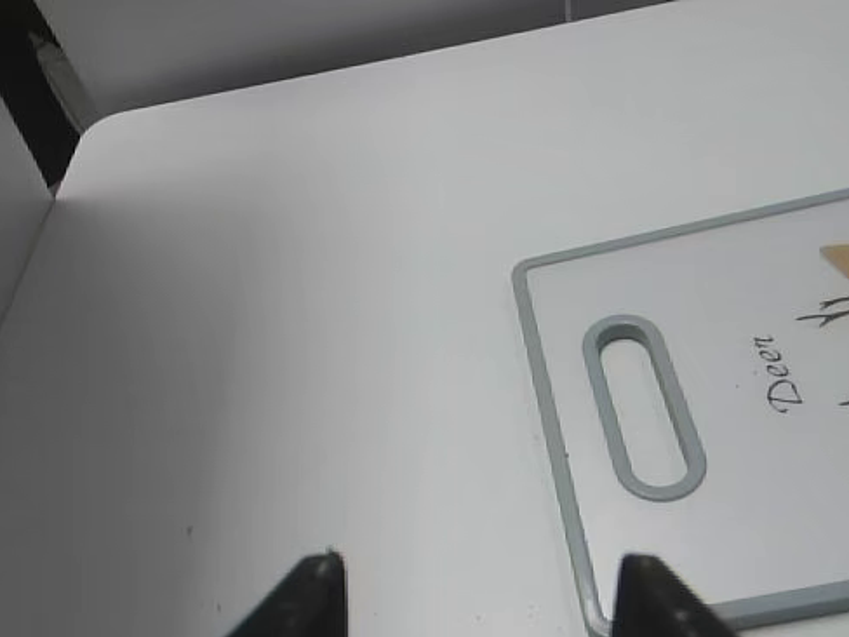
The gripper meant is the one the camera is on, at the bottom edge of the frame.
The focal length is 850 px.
If the hand keeps moving straight where it points, how far until the fingertips are level with the cutting board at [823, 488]?

Measured along the approach axis, the fingertips are short of the cutting board by 22.1 centimeters.

Before grasping the cutting board, should you move the gripper right?

yes

